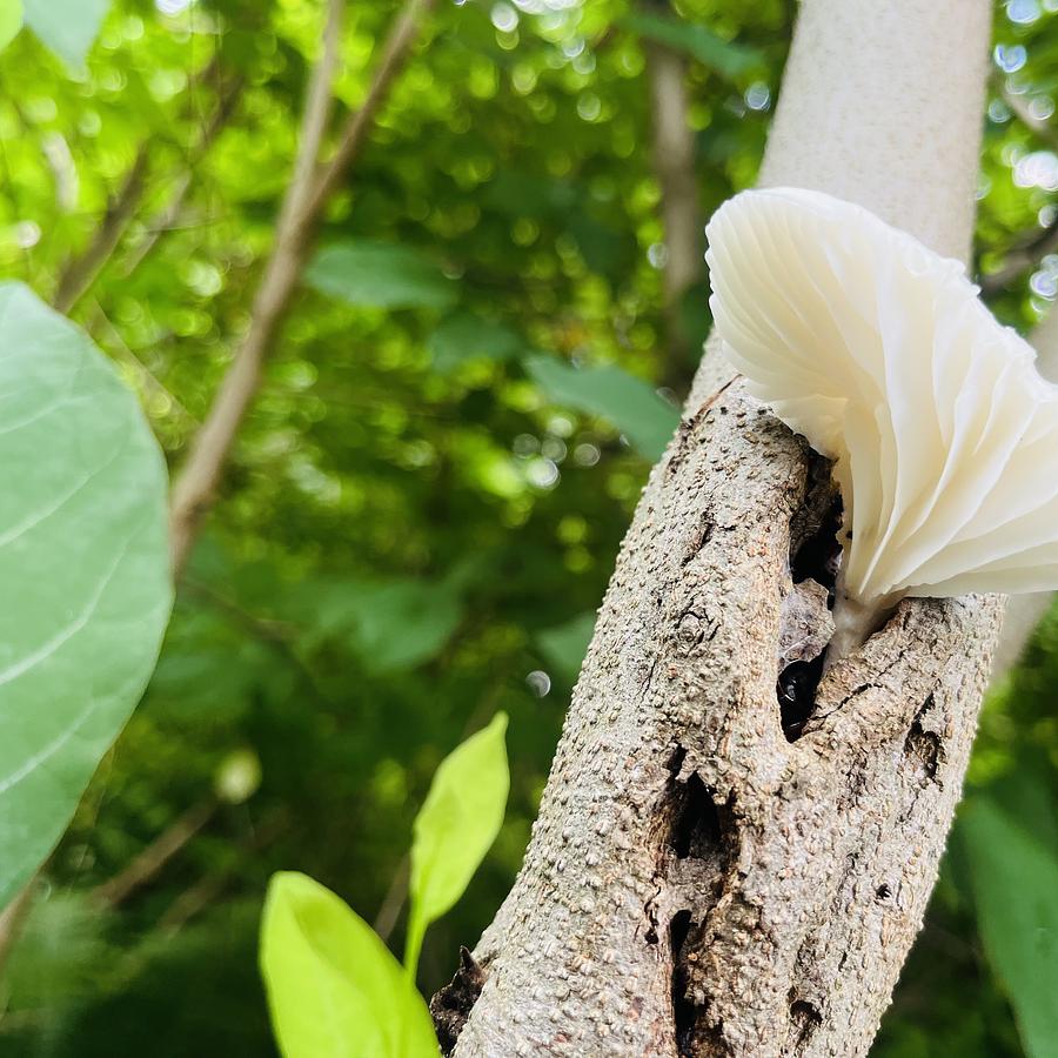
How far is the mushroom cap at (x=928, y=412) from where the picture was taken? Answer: approx. 14.7 cm
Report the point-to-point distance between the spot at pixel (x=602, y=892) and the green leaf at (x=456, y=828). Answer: approx. 1.8 cm
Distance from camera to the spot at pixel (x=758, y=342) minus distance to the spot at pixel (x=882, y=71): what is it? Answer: approx. -4.3 cm
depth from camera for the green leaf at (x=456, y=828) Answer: approx. 13.4 cm
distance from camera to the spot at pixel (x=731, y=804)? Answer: approx. 13.3 cm
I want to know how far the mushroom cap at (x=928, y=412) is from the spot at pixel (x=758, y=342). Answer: approx. 2.3 cm
